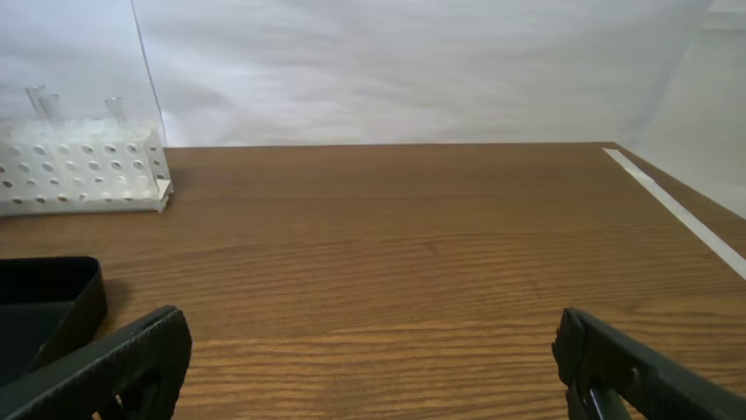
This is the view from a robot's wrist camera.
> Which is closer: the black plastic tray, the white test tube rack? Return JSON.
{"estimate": "black plastic tray"}
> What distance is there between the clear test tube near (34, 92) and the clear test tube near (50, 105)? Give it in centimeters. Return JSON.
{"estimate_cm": 1.6}
